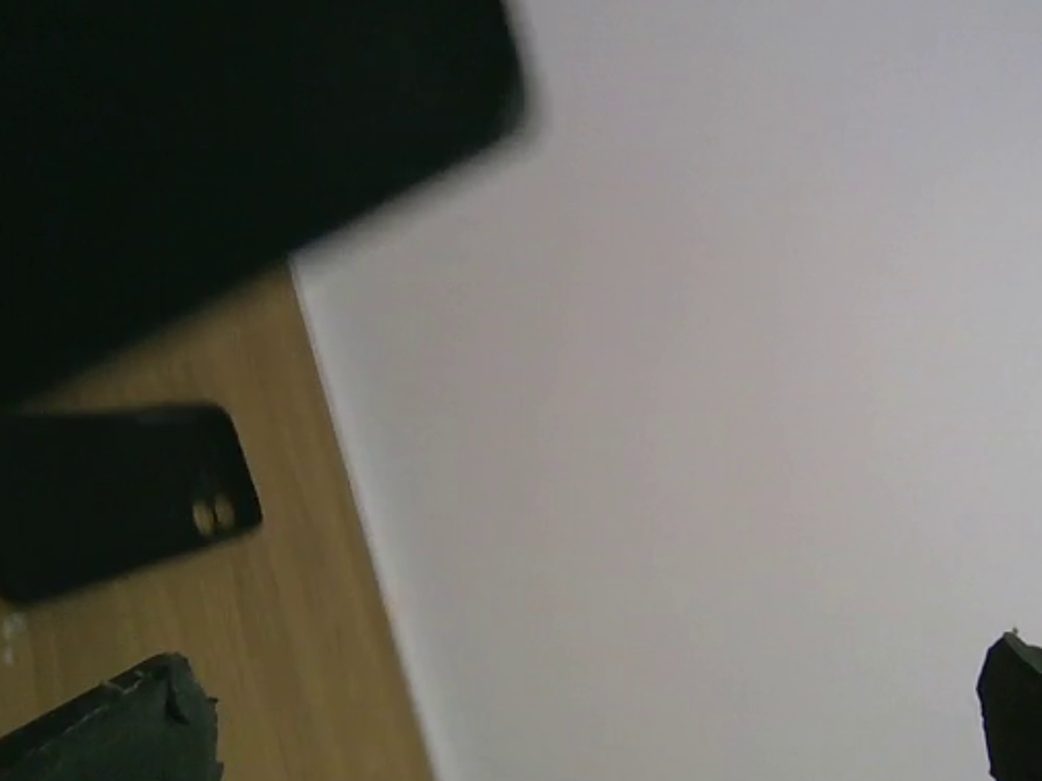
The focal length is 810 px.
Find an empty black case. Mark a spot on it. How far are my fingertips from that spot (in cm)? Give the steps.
Where the fingertips would meet: at (597, 696), depth ≈ 9.6 cm
Empty black case: at (104, 494), depth ≈ 36.5 cm
Forward = object depth − fingertip depth = 36.5 − 9.6 = 26.9 cm
Right of the fingertips ≈ -22.3 cm
Down from the fingertips ≈ 0.2 cm
Total distance = √(forward² + right² + down²) = √(26.9² + (-22.3)² + 0.2²) = 34.9 cm
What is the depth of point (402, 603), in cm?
58.3
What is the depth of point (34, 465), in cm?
33.7
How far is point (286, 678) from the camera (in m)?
0.442
